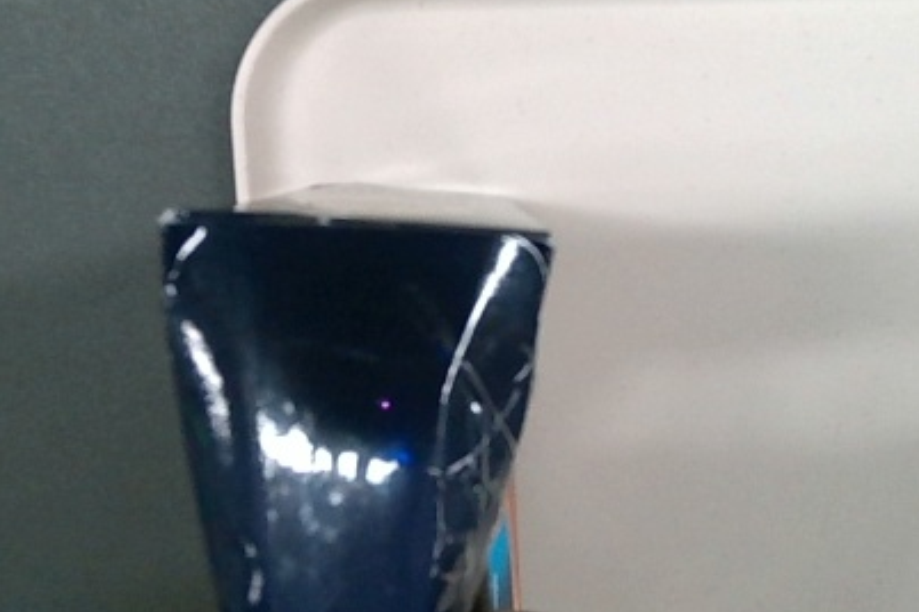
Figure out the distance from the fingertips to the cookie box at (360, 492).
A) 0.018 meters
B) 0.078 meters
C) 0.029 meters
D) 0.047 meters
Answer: B)
